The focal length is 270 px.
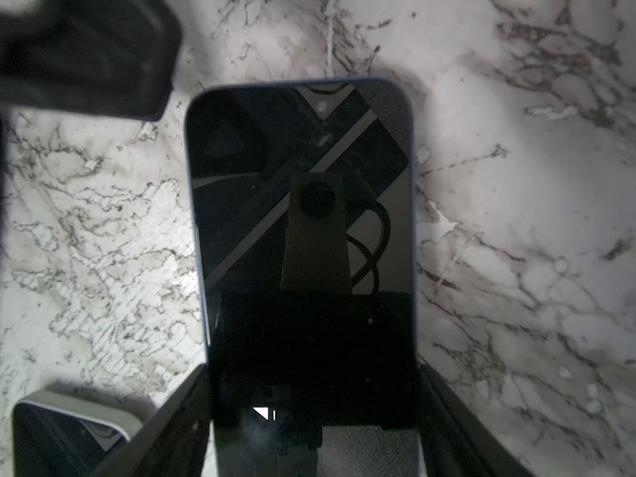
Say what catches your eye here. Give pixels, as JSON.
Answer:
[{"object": "blue-edged phone", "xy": [301, 215]}]

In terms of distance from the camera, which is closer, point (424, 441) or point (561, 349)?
point (424, 441)

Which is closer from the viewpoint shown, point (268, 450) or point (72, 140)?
point (268, 450)

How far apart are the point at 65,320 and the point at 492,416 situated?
0.633 feet

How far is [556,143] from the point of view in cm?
9.0

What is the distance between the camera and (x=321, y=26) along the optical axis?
0.099 meters

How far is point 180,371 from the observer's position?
0.122m

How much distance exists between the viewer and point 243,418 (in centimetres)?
8.6

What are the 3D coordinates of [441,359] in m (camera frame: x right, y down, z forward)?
(0.046, 0.043, 0.102)

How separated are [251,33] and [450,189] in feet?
0.314

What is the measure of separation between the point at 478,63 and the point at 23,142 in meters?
0.203

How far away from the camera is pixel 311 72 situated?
0.101 meters

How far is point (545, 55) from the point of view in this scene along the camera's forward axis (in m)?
0.088

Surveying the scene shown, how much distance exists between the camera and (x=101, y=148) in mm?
120

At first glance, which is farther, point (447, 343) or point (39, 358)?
point (39, 358)

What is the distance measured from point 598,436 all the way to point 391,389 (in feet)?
0.256

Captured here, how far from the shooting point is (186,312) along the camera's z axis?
0.392ft

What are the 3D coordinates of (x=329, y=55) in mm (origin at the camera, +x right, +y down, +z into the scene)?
(4, -66, 100)
